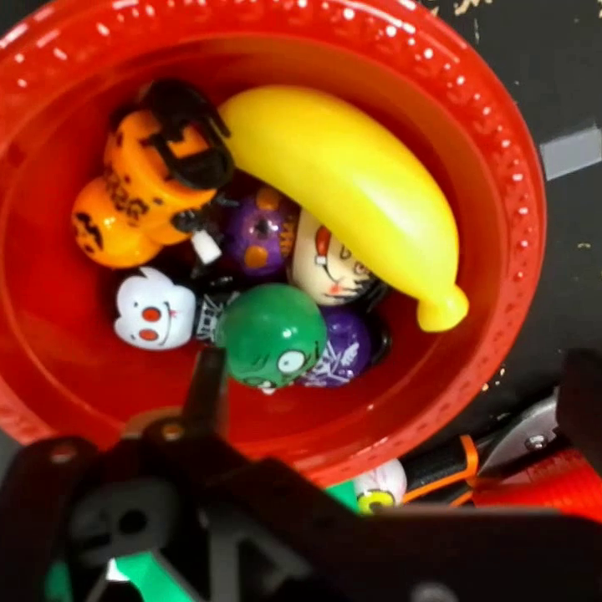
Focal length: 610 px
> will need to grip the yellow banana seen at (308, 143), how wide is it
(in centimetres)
About 2.9cm.
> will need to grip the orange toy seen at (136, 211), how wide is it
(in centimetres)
About 2.9cm.
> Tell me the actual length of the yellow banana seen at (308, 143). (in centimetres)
close to 7.6cm
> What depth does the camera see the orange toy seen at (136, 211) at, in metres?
That's 0.165m.
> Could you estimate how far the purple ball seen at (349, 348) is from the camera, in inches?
Somewhere near 8.1in.
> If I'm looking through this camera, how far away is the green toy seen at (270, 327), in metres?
0.182m from the camera.
